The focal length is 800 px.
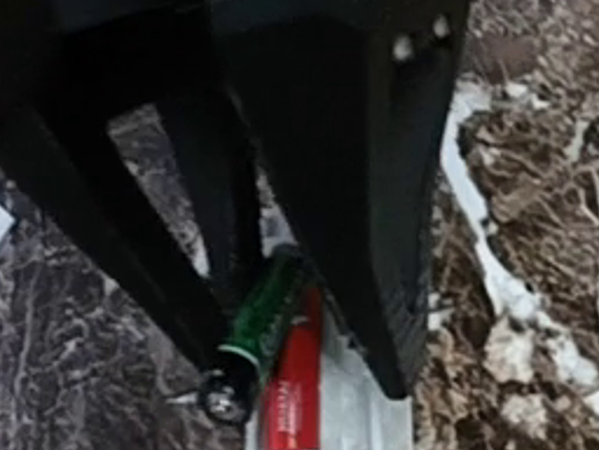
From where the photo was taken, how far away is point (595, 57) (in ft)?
0.607

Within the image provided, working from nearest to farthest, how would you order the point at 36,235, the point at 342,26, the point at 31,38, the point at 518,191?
the point at 31,38, the point at 342,26, the point at 518,191, the point at 36,235

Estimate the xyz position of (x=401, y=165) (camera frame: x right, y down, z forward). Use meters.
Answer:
(0.017, -0.010, 0.135)

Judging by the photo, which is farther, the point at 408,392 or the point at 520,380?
the point at 520,380

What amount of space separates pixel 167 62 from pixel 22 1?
6.6 centimetres

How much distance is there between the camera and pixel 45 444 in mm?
209

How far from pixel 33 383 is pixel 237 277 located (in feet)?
0.313

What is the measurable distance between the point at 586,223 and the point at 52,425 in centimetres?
14.8

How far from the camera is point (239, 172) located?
159 millimetres

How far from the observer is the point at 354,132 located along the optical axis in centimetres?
10.2

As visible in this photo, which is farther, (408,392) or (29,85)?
(408,392)

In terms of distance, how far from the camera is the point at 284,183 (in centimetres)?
11.1

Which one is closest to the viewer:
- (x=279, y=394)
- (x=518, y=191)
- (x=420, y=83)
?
(x=420, y=83)

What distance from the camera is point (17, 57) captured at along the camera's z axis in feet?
0.219

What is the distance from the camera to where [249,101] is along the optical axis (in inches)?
4.03

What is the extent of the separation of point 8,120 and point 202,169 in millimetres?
91

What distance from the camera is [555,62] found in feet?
0.622

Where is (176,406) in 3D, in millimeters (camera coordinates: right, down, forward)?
(-31, 45, 196)

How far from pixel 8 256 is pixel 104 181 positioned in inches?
5.40

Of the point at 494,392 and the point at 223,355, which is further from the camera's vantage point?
the point at 494,392

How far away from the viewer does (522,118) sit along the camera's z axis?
0.187 meters

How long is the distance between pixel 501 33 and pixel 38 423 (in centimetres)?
16.4

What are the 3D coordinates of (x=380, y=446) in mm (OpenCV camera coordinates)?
(14, 42, 149)
